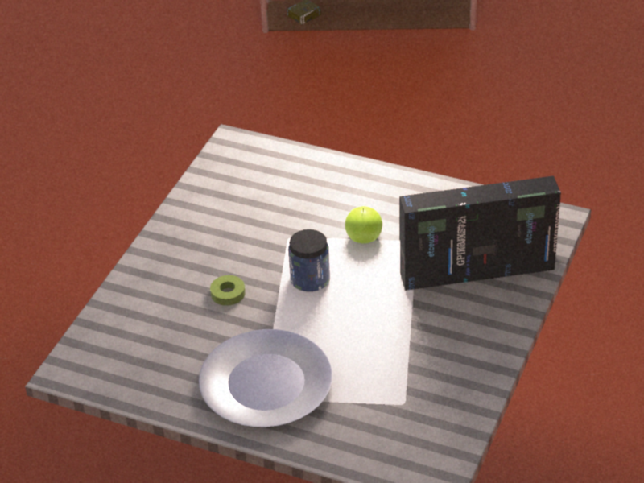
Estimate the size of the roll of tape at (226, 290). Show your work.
True size ≈ 6.9 cm
Edges: (210, 290), (244, 290)
Apparent size = 244 - 210 = 34 px
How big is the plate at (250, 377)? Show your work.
True size ≈ 25.4 cm
Edges: (199, 377), (332, 377)
Apparent size = 332 - 199 = 133 px
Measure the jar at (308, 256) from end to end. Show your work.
True size ≈ 12.6 cm
Edges: (307, 229), (310, 291)
Apparent size = sqrt((310 - 307)^2 + (291 - 229)^2) = 62 px
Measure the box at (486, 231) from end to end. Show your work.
True size ≈ 32.0 cm
Edges: (399, 243), (558, 222)
Apparent size = sqrt((558 - 399)^2 + (243 - 222)^2) = 160 px
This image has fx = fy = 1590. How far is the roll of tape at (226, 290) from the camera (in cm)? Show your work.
Distance = focal length * true size / apparent size = 1590 * 6.9 / 34 = 322.7 cm
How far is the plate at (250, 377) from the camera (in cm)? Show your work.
Distance = focal length * true size / apparent size = 1590 * 25.4 / 133 = 303.7 cm
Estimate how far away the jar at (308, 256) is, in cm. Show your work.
Distance = focal length * true size / apparent size = 1590 * 12.6 / 62 = 323.1 cm
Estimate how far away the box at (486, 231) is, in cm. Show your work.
Distance = focal length * true size / apparent size = 1590 * 32.0 / 160 = 318.0 cm
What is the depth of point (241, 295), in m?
3.20
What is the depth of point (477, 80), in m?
4.94
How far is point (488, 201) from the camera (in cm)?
309.2
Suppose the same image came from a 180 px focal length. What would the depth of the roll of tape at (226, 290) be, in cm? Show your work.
Distance = focal length * true size / apparent size = 180 * 6.9 / 34 = 36.5 cm
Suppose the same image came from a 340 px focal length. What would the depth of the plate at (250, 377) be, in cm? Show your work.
Distance = focal length * true size / apparent size = 340 * 25.4 / 133 = 64.9 cm
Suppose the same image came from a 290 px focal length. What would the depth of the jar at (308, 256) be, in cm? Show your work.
Distance = focal length * true size / apparent size = 290 * 12.6 / 62 = 58.9 cm
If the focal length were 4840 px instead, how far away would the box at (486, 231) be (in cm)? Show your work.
Distance = focal length * true size / apparent size = 4840 * 32.0 / 160 = 968.0 cm
